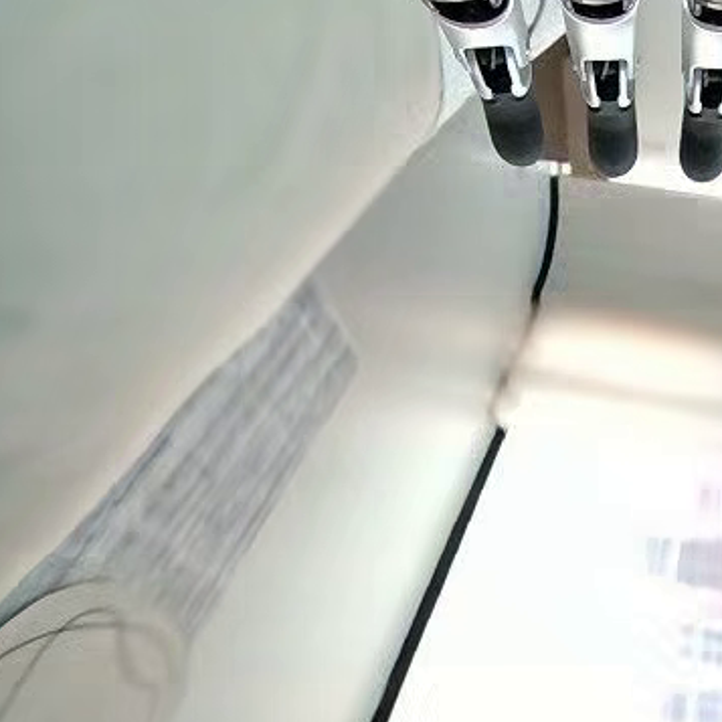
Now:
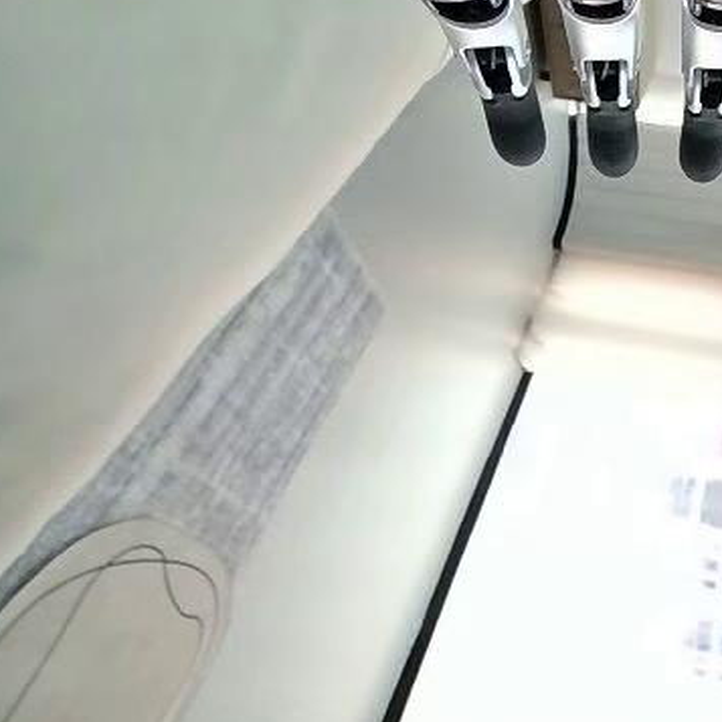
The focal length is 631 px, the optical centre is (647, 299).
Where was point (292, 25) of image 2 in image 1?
[286, 111]
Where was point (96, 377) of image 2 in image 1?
[74, 442]
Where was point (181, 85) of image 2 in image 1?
[178, 169]
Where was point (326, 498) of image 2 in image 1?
[290, 559]
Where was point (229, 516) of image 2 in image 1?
[188, 579]
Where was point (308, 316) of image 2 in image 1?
[282, 371]
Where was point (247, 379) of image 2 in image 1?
[216, 435]
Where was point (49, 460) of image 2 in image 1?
[21, 524]
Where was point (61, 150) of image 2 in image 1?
[61, 230]
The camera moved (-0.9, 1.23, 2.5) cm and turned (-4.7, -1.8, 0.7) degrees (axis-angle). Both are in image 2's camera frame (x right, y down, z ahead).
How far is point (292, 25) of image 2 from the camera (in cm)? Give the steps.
Match in image 1: (286, 111)
Lens distortion: small
Corrected for the turn = (286, 111) rotated by (4.7, 1.8, -0.7) degrees = (300, 61)
Disparity in y = 61 - 25 = 36 px
Pixels from centre = 61 - 299 = -238 px
Depth = (focal length * move down - pixels from centre * move ahead) / disparity = (631 * 1.23 - (-238) * 2.5) / 36 = (776.13 - (-595)) / 36 = 1371.13 / 36 = 38.1 cm
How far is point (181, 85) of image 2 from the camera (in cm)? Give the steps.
Match in image 1: (178, 169)
Lens distortion: small
Corrected for the turn = (178, 169) rotated by (4.7, 1.8, -0.7) degrees = (197, 123)
Disparity in y = 123 - 85 = 38 px
Pixels from centre = 123 - 299 = -176 px
Depth = (focal length * move down - pixels from centre * move ahead) / disparity = (631 * 1.23 - (-176) * 2.5) / 38 = (776.13 - (-440)) / 38 = 1216.13 / 38 = 32.0 cm
